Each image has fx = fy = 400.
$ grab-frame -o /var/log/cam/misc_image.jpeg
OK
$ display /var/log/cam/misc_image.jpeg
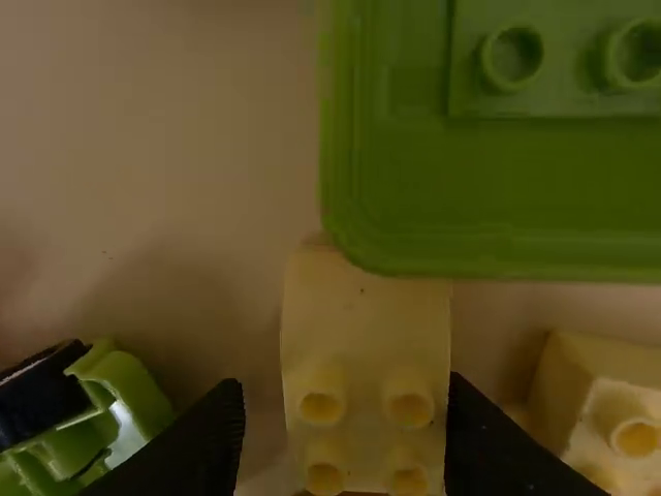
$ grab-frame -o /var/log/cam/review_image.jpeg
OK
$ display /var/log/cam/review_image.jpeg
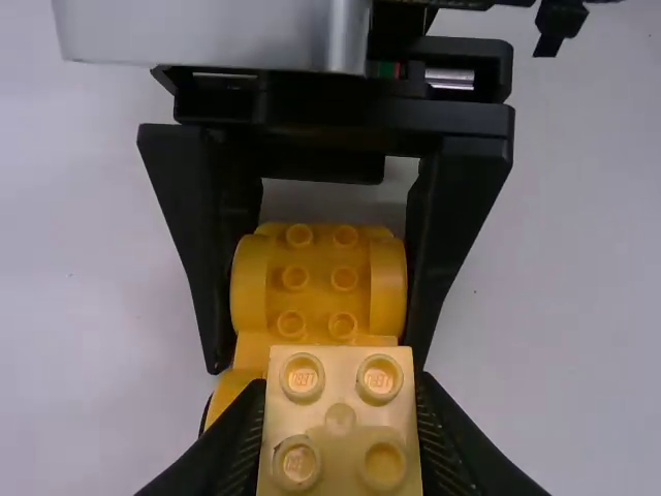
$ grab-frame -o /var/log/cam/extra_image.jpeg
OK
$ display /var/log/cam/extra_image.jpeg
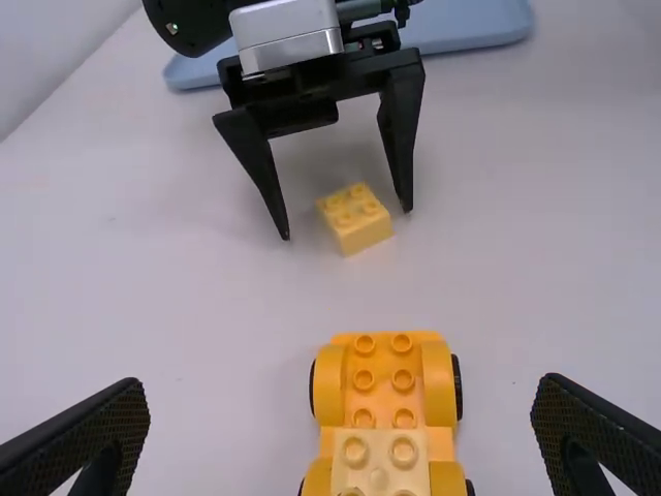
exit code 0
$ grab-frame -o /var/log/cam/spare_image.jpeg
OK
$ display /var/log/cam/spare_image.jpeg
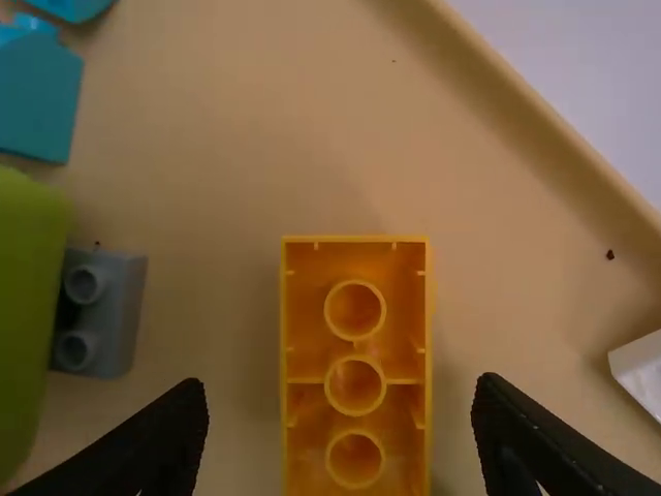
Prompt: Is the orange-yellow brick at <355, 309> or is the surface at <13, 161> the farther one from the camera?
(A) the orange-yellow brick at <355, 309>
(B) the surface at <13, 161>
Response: B

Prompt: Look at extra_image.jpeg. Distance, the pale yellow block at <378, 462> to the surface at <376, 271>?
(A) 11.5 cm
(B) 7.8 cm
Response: A

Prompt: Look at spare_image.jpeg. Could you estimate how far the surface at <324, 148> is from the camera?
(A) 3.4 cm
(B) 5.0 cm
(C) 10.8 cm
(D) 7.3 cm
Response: C

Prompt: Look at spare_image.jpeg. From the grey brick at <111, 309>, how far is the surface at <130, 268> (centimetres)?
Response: 1.2 cm

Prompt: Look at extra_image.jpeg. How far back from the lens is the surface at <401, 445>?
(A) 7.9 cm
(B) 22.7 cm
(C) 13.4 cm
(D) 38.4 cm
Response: C

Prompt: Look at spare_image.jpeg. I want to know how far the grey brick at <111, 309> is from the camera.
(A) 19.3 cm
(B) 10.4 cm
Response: B

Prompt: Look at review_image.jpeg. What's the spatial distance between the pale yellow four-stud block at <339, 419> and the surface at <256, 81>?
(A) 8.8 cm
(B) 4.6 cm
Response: A

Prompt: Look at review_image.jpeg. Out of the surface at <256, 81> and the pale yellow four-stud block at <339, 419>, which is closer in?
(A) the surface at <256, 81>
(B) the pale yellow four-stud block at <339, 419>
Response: B

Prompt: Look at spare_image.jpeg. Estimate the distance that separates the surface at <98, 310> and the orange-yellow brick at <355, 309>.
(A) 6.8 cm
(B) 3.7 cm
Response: A

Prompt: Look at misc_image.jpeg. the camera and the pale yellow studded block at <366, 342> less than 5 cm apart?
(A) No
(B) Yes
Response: A

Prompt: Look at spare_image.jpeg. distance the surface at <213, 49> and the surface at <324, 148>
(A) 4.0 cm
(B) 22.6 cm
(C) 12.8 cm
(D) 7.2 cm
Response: A

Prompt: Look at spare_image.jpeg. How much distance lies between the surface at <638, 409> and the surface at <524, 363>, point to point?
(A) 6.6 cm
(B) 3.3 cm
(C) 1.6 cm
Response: B

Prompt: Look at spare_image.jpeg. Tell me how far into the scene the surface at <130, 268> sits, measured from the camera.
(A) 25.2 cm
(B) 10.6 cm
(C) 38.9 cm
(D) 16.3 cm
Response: B

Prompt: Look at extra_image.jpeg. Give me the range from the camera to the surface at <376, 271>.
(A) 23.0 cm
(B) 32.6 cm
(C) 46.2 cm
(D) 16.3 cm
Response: A

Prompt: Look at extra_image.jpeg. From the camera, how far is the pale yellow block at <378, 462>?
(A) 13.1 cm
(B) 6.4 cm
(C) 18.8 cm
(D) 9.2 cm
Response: A

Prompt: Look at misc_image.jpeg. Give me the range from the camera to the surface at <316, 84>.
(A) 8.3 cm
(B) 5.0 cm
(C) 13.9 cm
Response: A

